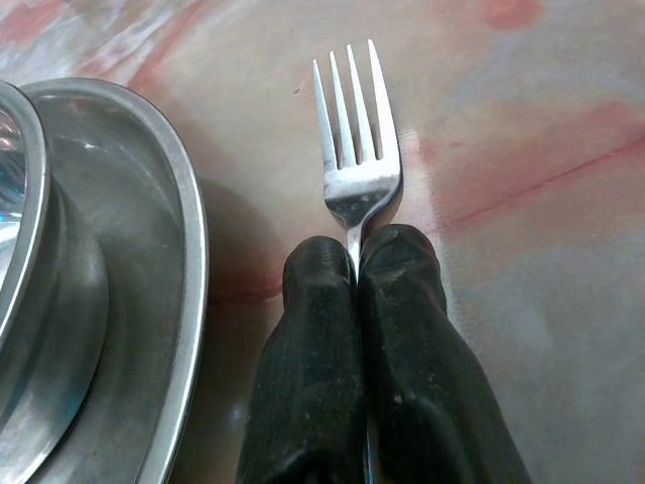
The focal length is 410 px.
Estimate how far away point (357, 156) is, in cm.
12.6
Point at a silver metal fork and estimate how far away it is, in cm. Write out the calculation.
Position in the image: (361, 184)
Edge pixels: (324, 163), (399, 156)
Size in the image = √((399 − 324)² + (163 − 156)²) = 75 px
Real size ≈ 2.3 cm
Depth = focal length × real size ÷ size in the image = 410 × 2.3 ÷ 75 = 12.6 cm
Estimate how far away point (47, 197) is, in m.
0.082
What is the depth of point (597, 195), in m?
0.097
